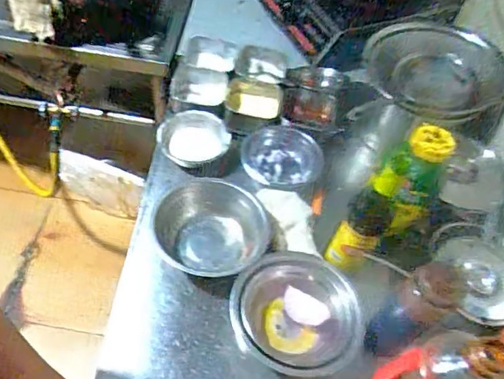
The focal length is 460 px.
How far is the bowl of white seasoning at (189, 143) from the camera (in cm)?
86.4
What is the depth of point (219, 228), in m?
0.71
